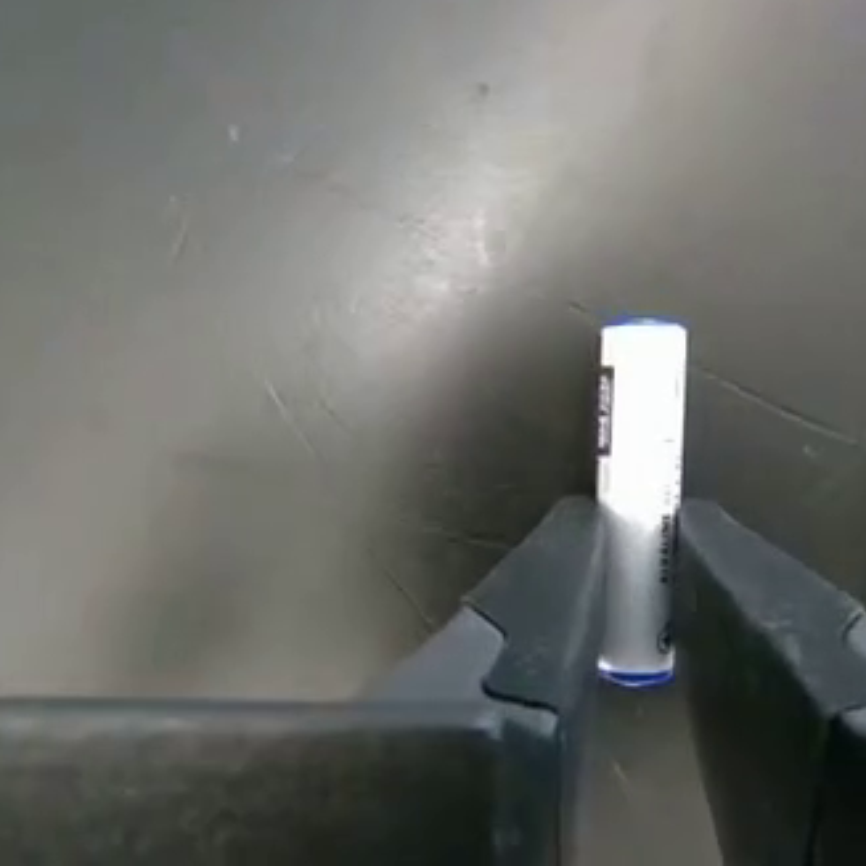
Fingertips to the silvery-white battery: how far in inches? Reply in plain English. Around 0.6 inches to the silvery-white battery.
